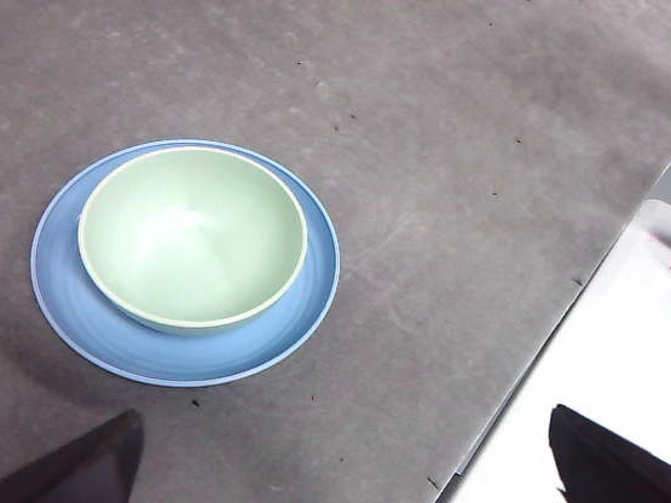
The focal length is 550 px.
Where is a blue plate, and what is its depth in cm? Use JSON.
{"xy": [106, 337], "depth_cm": 35.0}
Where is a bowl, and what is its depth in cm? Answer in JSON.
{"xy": [192, 235], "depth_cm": 40.1}
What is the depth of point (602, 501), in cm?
9.9
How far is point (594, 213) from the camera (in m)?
0.51
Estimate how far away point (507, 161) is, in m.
0.52
